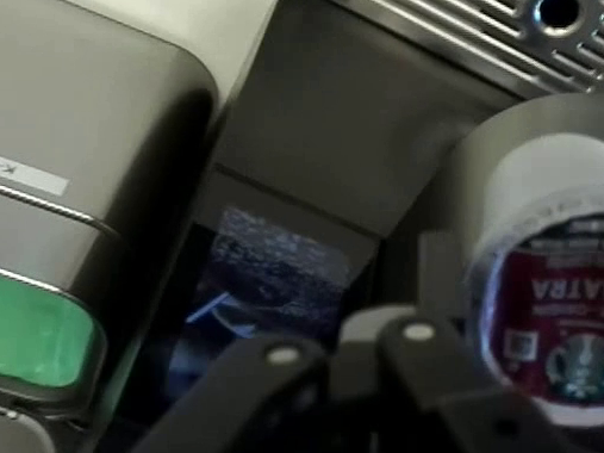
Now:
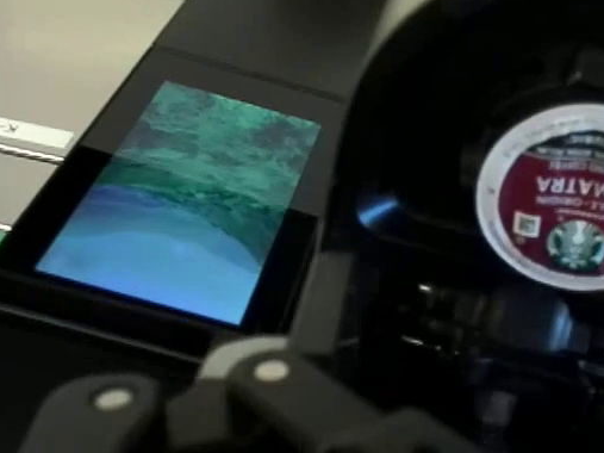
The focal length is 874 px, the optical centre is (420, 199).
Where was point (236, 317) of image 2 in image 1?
hidden
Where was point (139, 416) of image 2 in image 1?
on the gripper
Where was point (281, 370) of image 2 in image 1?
on the gripper
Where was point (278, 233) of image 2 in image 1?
hidden
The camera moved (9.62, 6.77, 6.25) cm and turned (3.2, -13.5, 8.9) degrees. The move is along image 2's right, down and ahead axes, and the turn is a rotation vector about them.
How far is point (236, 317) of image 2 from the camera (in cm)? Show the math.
In image 1: hidden, so can't triangulate
Estimated depth ≈ 23.4 cm
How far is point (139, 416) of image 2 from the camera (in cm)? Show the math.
In image 1: it moves with the camera, so can't triangulate
Estimated depth ≈ 10.4 cm
